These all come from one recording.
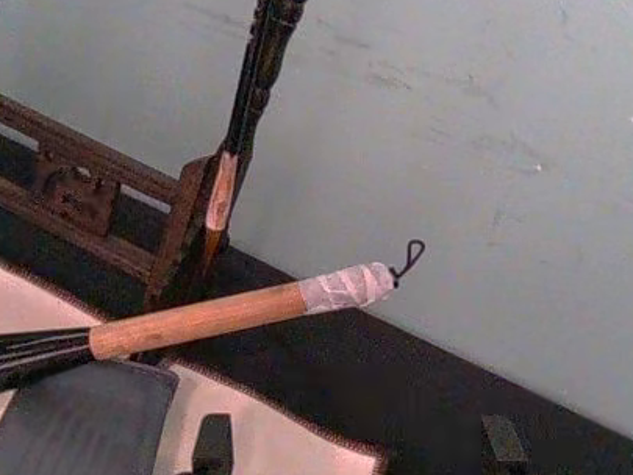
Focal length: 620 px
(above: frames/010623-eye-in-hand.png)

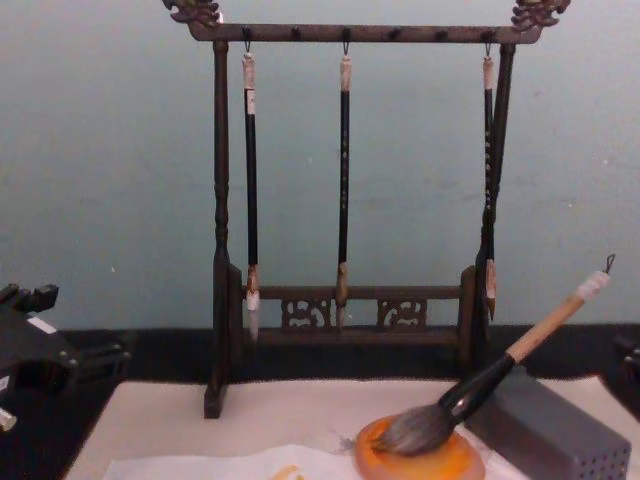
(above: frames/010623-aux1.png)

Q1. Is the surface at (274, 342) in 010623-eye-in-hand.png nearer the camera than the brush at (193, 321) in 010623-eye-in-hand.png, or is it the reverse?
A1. the brush at (193, 321) in 010623-eye-in-hand.png

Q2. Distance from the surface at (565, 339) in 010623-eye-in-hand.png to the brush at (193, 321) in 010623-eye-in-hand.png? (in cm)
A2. 31.1cm

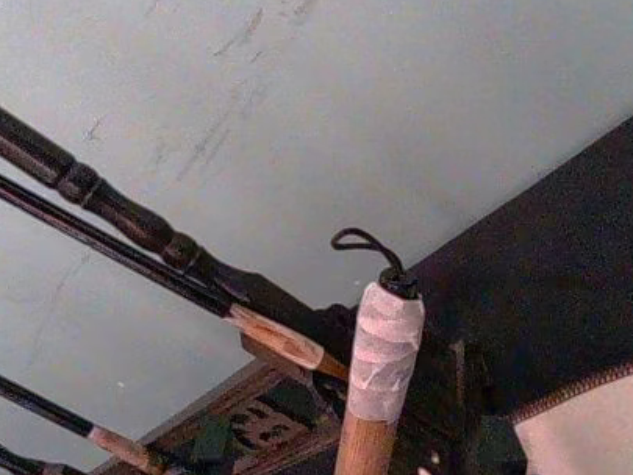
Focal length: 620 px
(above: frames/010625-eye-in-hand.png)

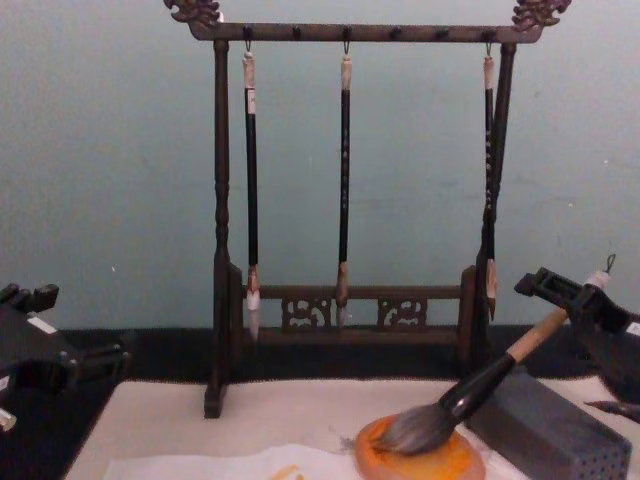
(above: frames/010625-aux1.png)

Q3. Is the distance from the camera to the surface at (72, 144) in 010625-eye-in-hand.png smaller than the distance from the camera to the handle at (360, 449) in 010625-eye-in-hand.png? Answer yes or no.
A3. no

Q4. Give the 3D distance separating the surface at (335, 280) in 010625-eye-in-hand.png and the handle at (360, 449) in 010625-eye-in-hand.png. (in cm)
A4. 31.7cm

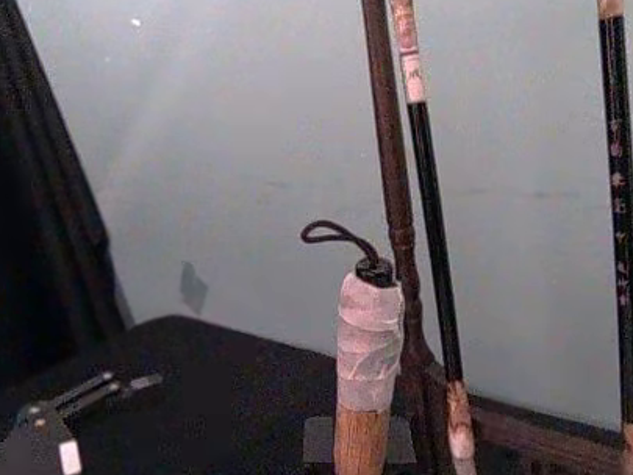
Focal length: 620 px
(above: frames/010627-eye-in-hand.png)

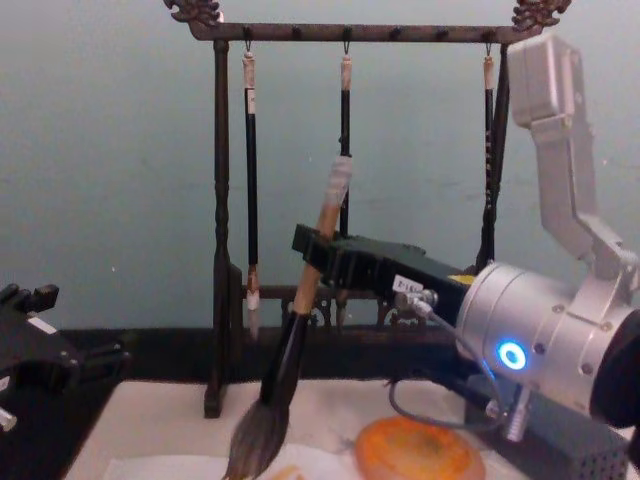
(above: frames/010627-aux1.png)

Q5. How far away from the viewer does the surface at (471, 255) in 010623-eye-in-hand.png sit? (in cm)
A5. 44.0cm

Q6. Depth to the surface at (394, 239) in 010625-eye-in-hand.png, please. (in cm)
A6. 41.3cm

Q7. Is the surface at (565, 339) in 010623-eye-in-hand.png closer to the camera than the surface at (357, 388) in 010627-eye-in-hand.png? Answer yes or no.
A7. no

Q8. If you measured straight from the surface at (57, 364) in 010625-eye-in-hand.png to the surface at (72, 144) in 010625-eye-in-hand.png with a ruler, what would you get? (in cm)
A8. 28.8cm

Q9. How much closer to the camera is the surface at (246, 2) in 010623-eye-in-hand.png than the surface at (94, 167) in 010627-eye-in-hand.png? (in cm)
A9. 43.3cm

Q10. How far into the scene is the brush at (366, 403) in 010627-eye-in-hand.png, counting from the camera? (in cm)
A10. 12.9cm

